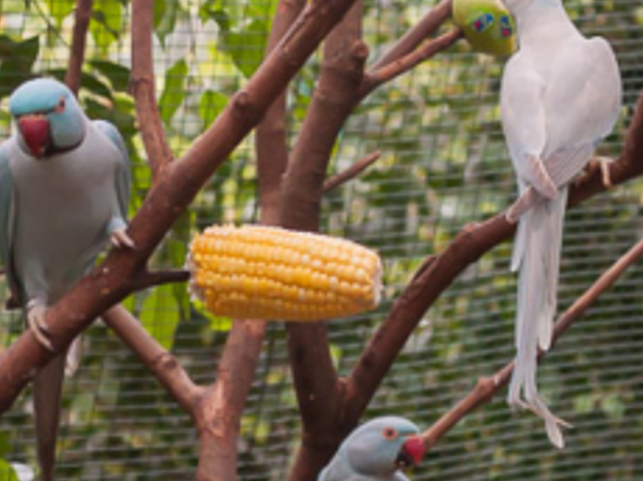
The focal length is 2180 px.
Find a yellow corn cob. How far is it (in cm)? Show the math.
Pixel: (283, 275)
Edges: (191, 267), (381, 283)
Apparent size = √((381 - 191)² + (283 - 267)²) = 191 px
Actual size ≈ 12.1 cm
Distance from the camera = focal length × actual size / apparent size = 2180 × 12.1 / 191 = 138.1 cm
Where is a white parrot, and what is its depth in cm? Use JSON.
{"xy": [549, 152], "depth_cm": 153.4}
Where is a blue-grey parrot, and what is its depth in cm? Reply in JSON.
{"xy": [54, 230], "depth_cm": 186.3}
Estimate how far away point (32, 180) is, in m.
1.82
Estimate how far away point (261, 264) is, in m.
1.39
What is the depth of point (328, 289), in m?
1.37
